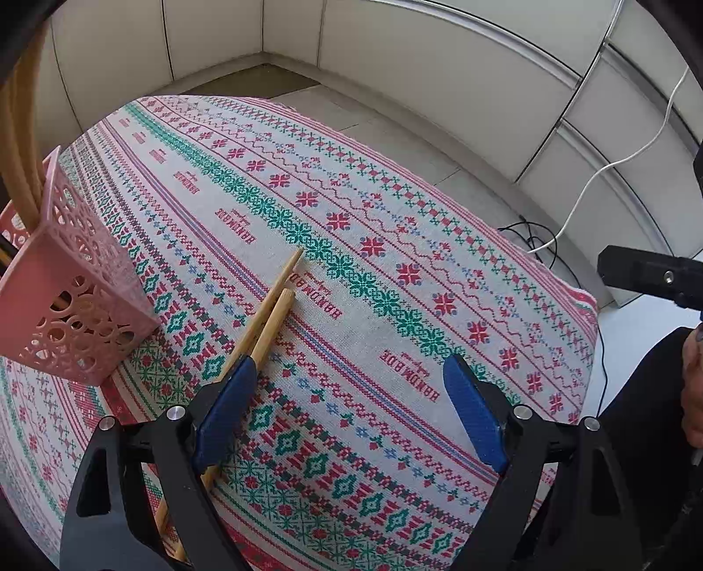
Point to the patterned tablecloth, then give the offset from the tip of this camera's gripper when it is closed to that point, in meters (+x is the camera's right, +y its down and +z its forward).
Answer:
[395, 272], offset (0.027, -0.043, 0.033)

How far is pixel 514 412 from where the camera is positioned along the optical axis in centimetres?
6.9

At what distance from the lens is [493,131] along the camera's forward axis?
47.8 centimetres

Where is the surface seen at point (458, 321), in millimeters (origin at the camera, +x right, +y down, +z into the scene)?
(65, 21, 155)

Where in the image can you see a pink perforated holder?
(74, 289)

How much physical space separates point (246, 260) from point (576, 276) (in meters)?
0.773

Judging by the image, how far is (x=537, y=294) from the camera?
17.1 centimetres

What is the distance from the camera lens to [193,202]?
169 mm

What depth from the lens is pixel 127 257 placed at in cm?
13.3

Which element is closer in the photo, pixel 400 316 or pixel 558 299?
pixel 400 316

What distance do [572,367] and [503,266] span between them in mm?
101

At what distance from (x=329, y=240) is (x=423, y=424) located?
12.1 centimetres

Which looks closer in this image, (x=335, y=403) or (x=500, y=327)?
(x=335, y=403)

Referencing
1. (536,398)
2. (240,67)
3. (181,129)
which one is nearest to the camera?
(536,398)

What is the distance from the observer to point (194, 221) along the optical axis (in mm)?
162

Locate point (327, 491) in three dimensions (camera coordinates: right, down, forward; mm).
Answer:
(-12, 101, 106)

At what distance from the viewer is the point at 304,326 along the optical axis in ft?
0.466

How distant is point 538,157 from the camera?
432 millimetres

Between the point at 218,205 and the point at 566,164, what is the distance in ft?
2.018
